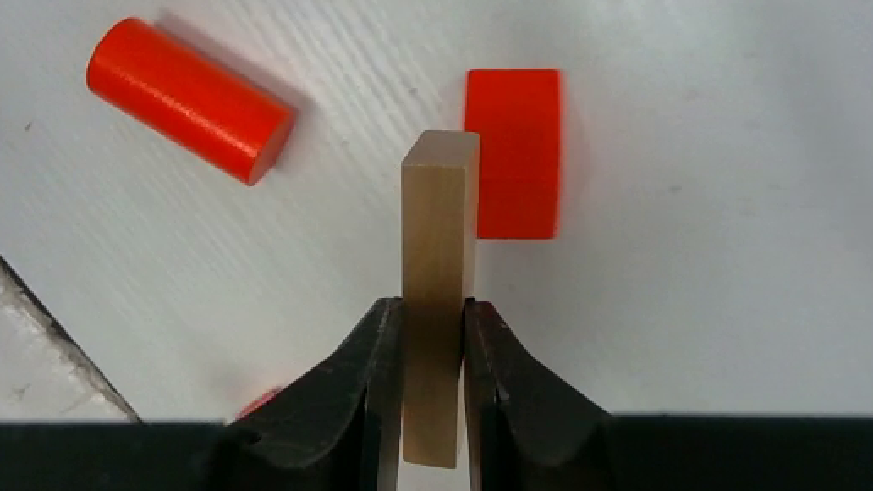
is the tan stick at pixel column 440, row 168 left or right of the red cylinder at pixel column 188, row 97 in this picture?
Right.
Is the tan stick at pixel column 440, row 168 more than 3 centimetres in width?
No.
